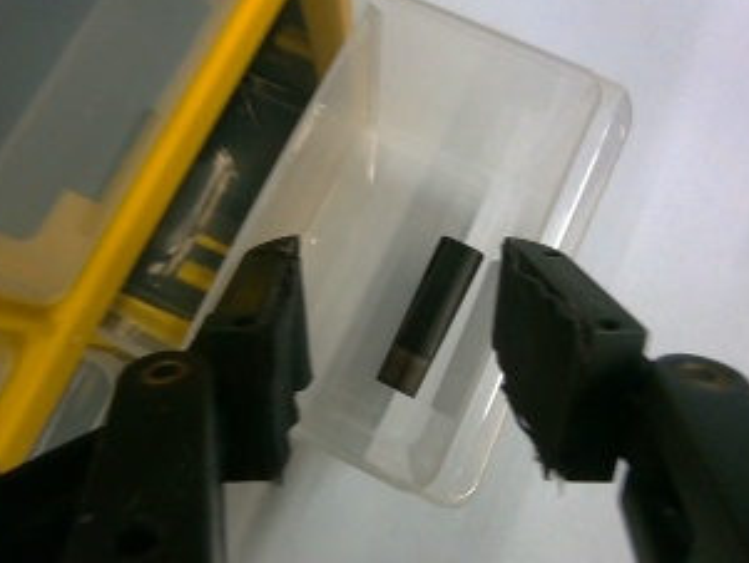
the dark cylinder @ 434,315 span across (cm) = 1.6
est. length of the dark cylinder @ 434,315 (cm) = 5.9
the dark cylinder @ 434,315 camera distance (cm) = 19.8
